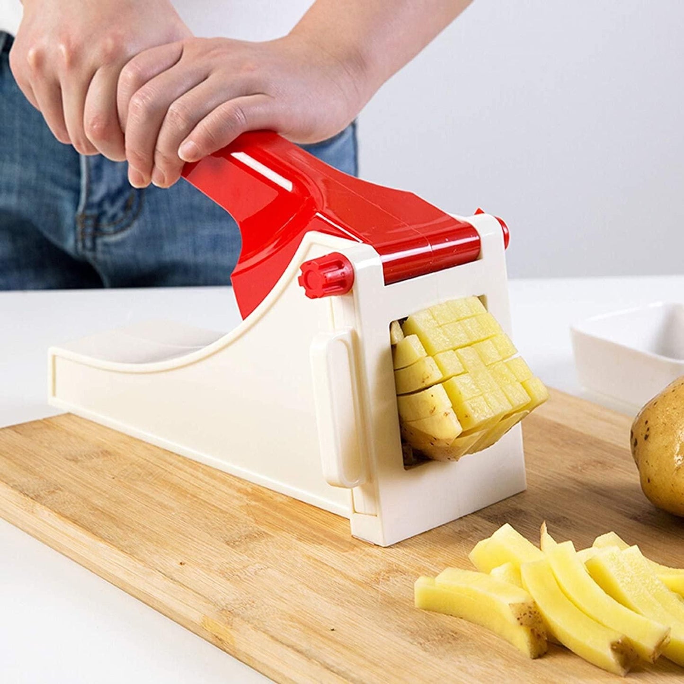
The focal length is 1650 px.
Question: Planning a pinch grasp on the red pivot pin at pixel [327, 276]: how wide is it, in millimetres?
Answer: 23

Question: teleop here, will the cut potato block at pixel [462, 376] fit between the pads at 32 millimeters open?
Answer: No

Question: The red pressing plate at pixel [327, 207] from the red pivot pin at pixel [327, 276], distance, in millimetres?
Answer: 58

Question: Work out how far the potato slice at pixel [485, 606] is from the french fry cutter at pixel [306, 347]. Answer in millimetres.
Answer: 158

